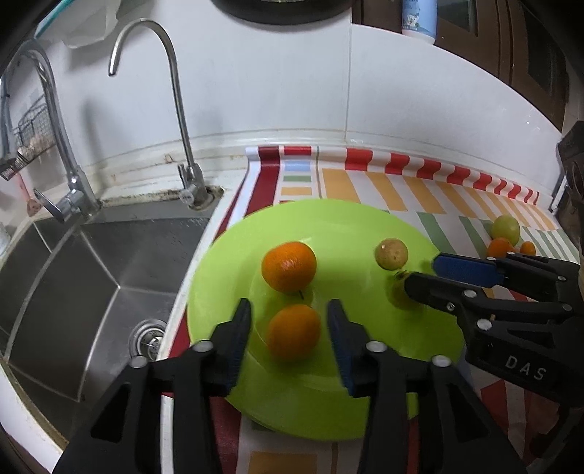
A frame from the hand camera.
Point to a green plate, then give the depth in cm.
column 365, row 226, 21.8 centimeters
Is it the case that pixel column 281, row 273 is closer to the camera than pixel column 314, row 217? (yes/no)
Yes
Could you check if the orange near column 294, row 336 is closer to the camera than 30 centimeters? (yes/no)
Yes
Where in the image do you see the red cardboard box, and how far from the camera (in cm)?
Not in frame
